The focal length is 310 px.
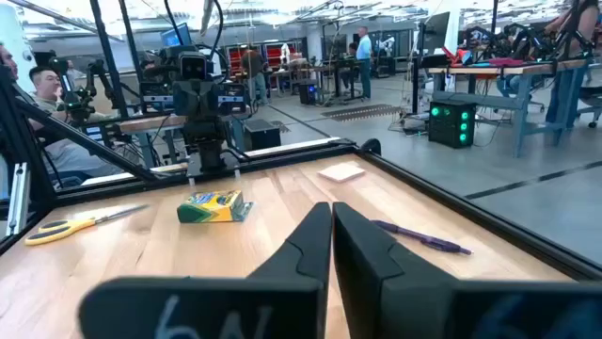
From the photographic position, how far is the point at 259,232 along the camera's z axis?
484 millimetres

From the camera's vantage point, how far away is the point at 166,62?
585 millimetres

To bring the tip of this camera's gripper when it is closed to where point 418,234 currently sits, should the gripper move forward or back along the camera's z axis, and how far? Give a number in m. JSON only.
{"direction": "forward", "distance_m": 0.314}

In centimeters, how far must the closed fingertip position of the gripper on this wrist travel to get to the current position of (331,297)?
25.8

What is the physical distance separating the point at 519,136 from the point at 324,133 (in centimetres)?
197.6

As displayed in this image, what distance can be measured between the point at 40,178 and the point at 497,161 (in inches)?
123.00

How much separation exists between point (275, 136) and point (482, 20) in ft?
10.620

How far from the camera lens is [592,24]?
2481mm

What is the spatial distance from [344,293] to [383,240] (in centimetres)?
2.3

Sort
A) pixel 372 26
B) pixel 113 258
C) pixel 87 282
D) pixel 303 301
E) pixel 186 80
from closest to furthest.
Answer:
pixel 303 301
pixel 87 282
pixel 113 258
pixel 186 80
pixel 372 26

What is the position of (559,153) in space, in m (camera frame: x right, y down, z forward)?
(2.396, -0.140, 2.764)

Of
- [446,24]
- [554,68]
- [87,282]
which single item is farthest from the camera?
[446,24]

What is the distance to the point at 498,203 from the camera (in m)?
2.034

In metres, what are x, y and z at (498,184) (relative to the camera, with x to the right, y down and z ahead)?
(1.522, 0.120, 2.302)

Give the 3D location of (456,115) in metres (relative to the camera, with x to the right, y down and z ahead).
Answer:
(1.570, -0.527, 3.005)

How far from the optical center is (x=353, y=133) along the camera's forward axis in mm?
3772

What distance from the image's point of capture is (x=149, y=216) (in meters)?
0.578

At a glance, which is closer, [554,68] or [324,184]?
[324,184]

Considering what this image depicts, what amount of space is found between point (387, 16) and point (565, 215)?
4.110 meters

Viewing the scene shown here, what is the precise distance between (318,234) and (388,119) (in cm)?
454.6

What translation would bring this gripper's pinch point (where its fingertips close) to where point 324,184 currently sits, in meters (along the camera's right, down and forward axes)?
(0.042, 0.015, 0.531)

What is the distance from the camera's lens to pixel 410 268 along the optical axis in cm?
6.3

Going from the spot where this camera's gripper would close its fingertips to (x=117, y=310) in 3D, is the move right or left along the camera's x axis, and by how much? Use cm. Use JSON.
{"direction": "left", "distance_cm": 3.1}

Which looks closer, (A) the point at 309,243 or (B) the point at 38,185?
(A) the point at 309,243

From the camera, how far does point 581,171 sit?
2362mm

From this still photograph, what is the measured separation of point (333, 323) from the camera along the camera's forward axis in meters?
0.300
